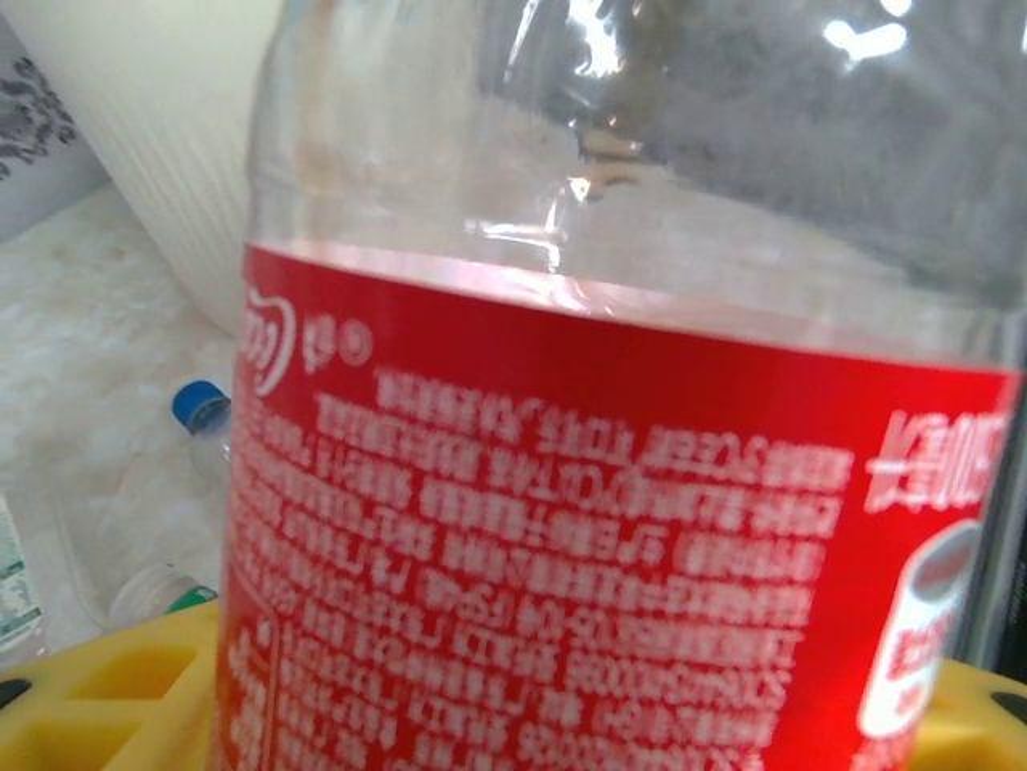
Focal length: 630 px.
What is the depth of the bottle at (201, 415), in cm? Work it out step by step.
Physical span ≈ 5.9 cm
Edge pixels: (201, 381), (201, 473)
Span in pixels = 473 − 381 = 92 px
Depth = focal length × physical span / span in pixels = 630 × 5.9 / 92 = 40.4 cm
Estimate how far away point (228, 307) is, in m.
0.417
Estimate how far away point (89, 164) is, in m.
0.548
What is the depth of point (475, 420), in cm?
4.5
